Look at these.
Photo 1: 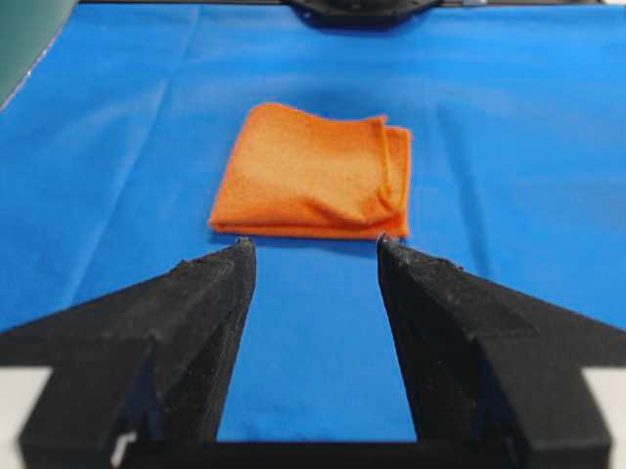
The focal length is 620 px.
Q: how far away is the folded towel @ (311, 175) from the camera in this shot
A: 49.1cm
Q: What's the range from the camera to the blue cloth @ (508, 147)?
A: 54.9cm
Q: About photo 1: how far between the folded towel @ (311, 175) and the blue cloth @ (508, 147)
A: 18.7cm
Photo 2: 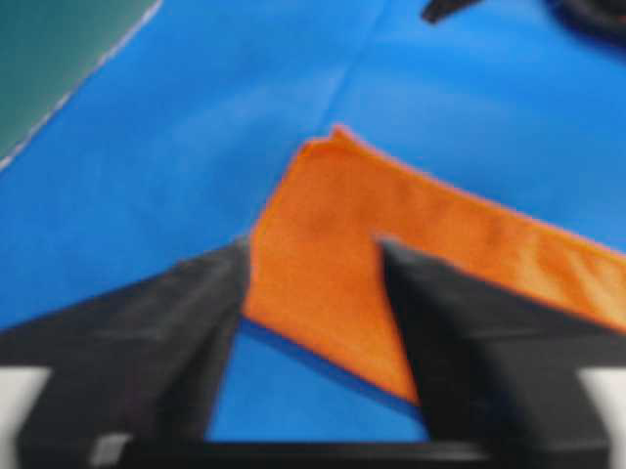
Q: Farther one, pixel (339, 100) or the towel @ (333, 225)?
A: Pixel (339, 100)
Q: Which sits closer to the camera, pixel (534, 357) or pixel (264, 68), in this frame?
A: Pixel (534, 357)
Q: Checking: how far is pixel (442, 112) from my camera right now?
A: 43.6cm
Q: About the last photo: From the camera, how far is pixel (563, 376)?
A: 7.3cm
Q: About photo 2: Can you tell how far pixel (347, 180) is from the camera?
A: 38.9cm
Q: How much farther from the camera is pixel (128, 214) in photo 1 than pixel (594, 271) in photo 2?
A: 13.1cm
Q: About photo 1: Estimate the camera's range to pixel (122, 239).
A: 46.7cm
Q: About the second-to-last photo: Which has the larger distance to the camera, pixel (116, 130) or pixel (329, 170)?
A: Pixel (116, 130)
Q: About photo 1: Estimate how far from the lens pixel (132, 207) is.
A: 49.3cm
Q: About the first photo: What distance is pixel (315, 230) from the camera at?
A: 46.3cm
